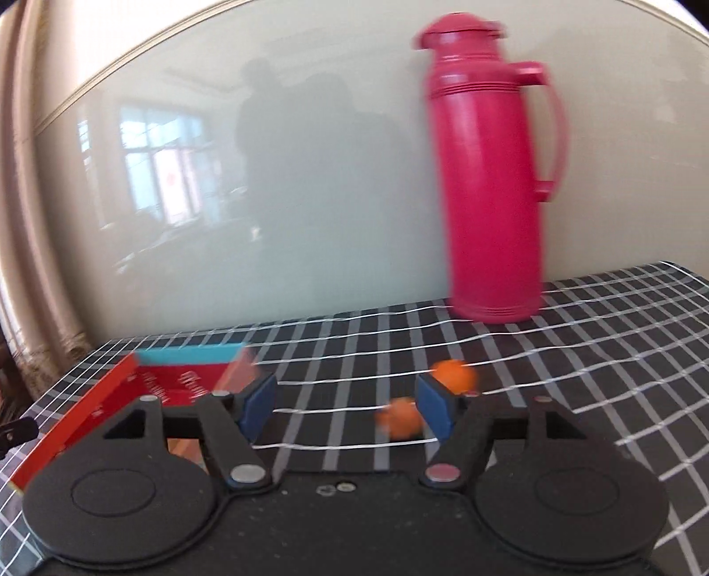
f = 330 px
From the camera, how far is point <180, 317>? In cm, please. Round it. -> about 56 centimetres
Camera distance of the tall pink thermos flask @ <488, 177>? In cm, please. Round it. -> about 32 centimetres
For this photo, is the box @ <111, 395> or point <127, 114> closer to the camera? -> the box @ <111, 395>
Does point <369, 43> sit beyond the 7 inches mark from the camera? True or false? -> true
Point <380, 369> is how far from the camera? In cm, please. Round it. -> about 33 centimetres
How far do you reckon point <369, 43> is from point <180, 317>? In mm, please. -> about 557 millimetres
